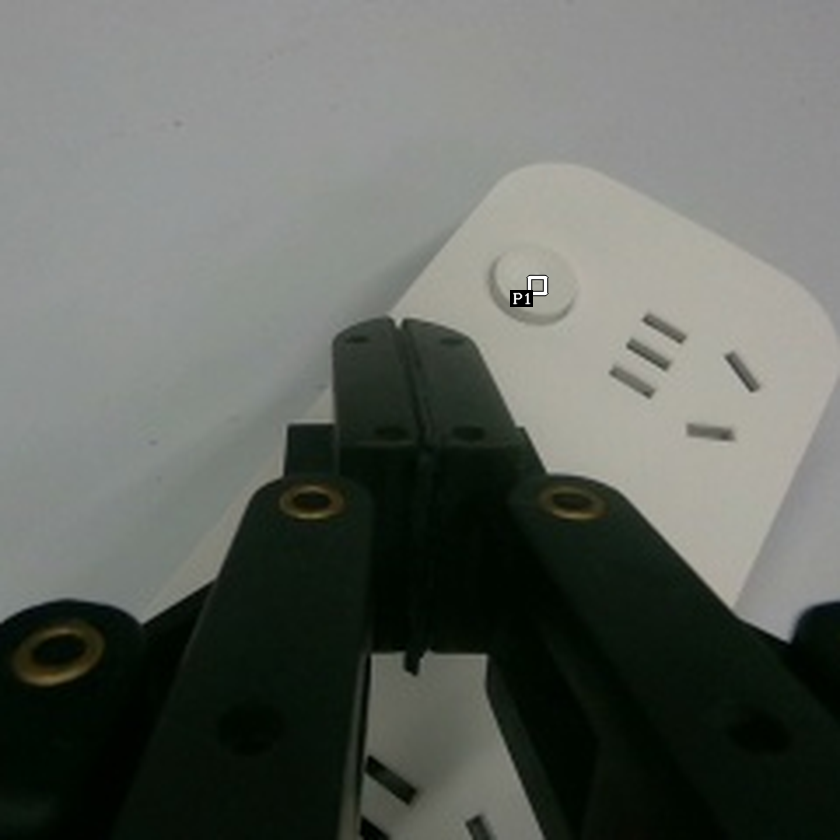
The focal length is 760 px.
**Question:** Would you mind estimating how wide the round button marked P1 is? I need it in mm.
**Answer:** about 15 millimeters

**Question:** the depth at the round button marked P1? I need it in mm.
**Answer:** about 128 millimeters

